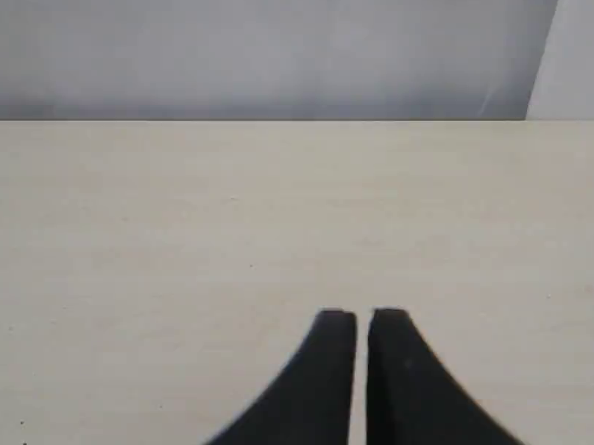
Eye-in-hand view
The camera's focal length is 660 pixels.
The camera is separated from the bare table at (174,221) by 0.517 m.
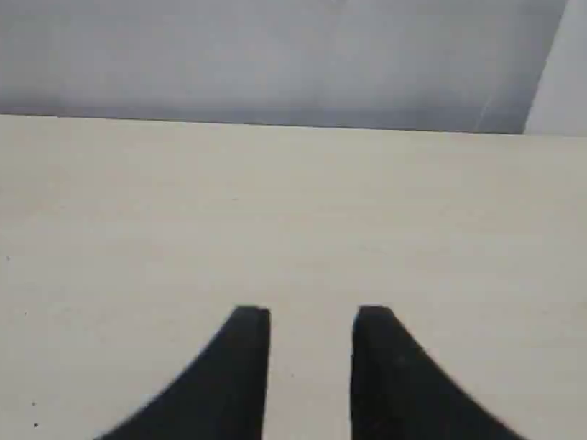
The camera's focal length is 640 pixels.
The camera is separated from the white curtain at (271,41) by 0.668 m.
